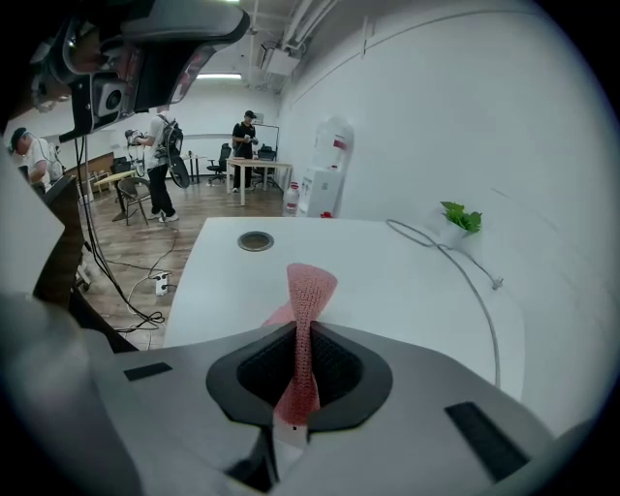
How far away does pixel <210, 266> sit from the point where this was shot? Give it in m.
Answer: about 0.198m
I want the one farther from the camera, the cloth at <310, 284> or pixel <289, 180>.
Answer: pixel <289, 180>
